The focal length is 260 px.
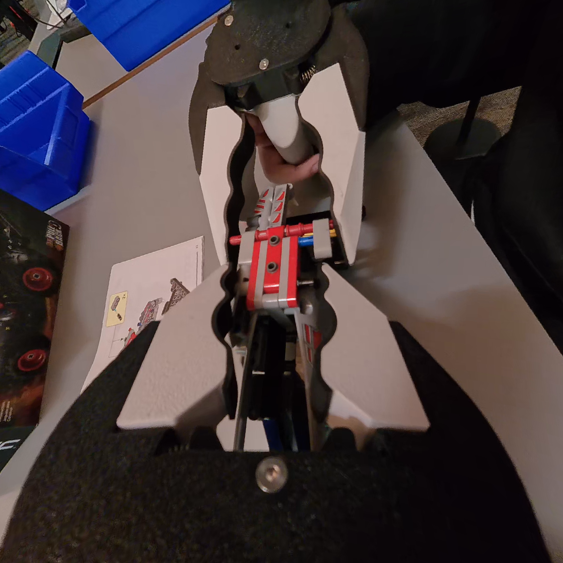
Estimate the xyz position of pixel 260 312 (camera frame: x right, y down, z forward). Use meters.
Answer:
(-0.011, 0.016, 0.129)

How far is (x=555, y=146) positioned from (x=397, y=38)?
0.134 m

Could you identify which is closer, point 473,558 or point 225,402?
point 473,558

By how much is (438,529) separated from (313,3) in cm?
21.2

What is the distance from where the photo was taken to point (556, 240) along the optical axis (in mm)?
170

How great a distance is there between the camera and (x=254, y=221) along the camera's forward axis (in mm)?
165

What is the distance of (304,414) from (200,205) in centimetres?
25.2

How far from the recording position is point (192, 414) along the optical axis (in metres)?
0.062

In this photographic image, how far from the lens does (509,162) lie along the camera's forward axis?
0.205 m

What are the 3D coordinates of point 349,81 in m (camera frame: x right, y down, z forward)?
(0.034, -0.100, 0.139)

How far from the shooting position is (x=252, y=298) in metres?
0.123

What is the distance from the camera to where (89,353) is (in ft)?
0.883

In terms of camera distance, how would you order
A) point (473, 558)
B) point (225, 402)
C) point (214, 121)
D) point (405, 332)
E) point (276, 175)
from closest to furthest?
point (473, 558), point (225, 402), point (405, 332), point (214, 121), point (276, 175)

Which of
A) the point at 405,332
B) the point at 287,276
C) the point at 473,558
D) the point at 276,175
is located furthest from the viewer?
the point at 276,175

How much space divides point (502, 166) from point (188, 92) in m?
0.410

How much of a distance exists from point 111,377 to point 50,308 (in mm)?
333

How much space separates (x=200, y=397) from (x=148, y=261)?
0.876ft

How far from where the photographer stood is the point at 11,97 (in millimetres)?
434

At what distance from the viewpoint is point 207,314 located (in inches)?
3.75

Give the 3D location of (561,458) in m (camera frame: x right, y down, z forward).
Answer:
(0.143, 0.092, 0.135)

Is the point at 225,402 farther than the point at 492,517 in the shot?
Yes

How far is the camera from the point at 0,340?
251mm
